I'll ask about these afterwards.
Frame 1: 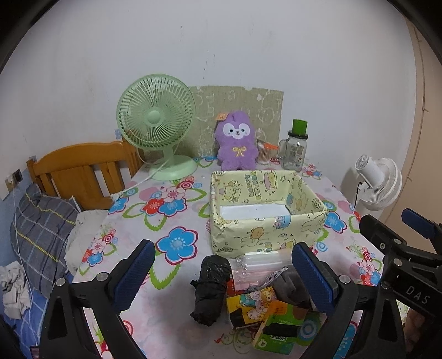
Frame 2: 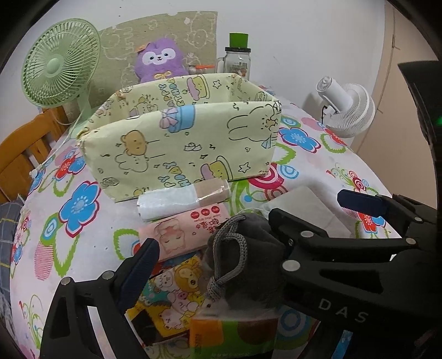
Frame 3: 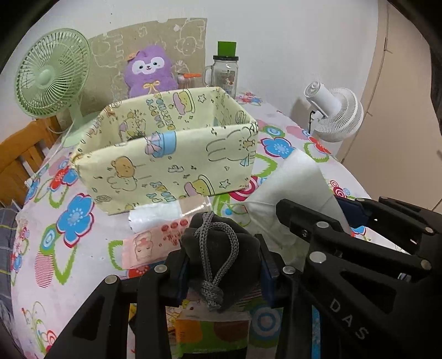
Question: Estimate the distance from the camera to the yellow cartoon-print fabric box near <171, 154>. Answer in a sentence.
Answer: The range from the camera to the yellow cartoon-print fabric box near <171, 154> is 146 mm.

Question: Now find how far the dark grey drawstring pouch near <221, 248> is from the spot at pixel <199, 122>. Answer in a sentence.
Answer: The straight-line distance between the spot at pixel <199, 122> and the dark grey drawstring pouch near <221, 248> is 247 mm.

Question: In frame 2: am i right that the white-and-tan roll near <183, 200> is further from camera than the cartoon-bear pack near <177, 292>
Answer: yep

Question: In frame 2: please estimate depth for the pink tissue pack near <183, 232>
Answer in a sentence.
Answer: The range from the camera to the pink tissue pack near <183, 232> is 150 mm.

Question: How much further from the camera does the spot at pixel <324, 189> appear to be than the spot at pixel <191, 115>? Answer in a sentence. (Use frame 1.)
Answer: With the spot at pixel <191, 115> set to zero depth, the spot at pixel <324, 189> sits at 68 mm.

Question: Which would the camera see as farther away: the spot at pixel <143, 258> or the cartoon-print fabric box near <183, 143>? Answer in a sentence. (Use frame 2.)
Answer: Between the spot at pixel <143, 258> and the cartoon-print fabric box near <183, 143>, the more distant from the lens is the cartoon-print fabric box near <183, 143>.

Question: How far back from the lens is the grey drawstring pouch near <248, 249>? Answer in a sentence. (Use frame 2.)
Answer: The distance between the lens and the grey drawstring pouch near <248, 249> is 92 mm.

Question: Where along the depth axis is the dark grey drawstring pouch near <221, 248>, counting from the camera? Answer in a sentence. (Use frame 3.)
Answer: The dark grey drawstring pouch near <221, 248> is at a depth of 89 mm.

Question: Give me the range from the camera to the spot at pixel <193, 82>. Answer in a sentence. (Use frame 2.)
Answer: The spot at pixel <193, 82> has a depth from the camera of 221 mm.

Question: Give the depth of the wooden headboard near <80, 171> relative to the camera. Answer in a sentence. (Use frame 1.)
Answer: The distance between the lens and the wooden headboard near <80, 171> is 623 mm.

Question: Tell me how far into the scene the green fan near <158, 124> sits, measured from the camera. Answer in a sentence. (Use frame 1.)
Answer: Seen from the camera, the green fan near <158, 124> lies at a depth of 383 mm.

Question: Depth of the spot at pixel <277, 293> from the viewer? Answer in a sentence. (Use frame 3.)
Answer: The depth at the spot at pixel <277, 293> is 64 mm.

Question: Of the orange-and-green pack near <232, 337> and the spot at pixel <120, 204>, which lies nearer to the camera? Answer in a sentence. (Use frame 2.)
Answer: Out of the orange-and-green pack near <232, 337> and the spot at pixel <120, 204>, closest to the camera is the orange-and-green pack near <232, 337>.

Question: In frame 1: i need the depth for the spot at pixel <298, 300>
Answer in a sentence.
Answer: Seen from the camera, the spot at pixel <298, 300> lies at a depth of 176 mm.

